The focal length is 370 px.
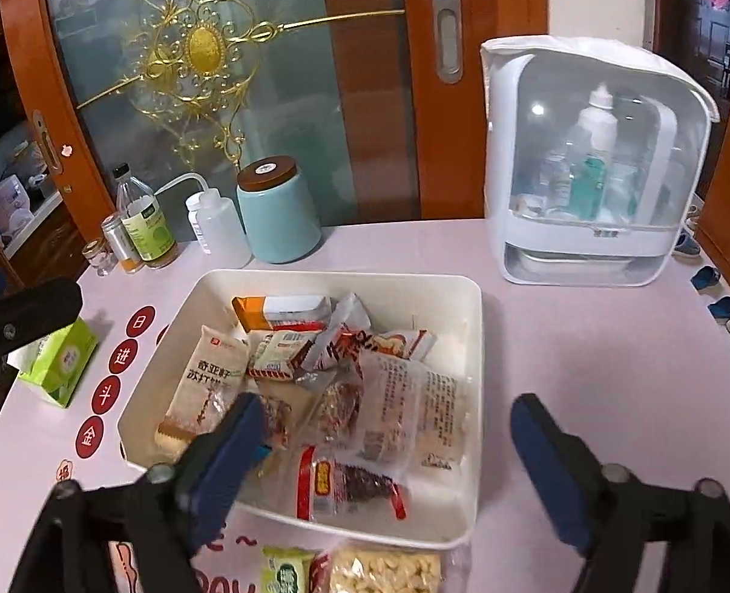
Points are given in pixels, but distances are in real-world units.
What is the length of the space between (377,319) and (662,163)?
0.366 metres

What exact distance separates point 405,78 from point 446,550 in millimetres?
564

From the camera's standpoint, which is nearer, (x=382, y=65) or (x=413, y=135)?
(x=382, y=65)

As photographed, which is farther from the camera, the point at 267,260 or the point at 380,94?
the point at 267,260

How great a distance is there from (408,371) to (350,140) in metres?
0.394

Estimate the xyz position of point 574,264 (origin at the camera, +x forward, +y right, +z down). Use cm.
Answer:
(40.1, 25.7, -3.9)

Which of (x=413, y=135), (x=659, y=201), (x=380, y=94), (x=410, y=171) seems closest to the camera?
(x=659, y=201)

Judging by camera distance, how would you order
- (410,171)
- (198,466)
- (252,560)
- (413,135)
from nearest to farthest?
(198,466) < (252,560) < (413,135) < (410,171)

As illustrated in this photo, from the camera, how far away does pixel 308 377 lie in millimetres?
364

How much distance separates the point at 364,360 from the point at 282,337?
0.108 m

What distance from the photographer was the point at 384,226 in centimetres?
58.2

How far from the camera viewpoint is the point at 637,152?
304mm

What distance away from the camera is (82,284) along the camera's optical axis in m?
0.619

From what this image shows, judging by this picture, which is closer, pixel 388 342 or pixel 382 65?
pixel 388 342

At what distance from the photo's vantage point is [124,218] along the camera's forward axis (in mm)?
527

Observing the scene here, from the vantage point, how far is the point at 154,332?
0.483 m

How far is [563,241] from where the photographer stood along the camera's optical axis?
366mm

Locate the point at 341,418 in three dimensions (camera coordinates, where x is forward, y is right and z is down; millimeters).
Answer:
(318, -22, 109)

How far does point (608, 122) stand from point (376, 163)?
0.360 m

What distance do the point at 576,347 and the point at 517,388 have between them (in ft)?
0.308

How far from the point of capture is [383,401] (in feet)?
0.965

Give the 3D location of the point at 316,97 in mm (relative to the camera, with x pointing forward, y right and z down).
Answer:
(498, -76, -299)

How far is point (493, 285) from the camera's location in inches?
18.01
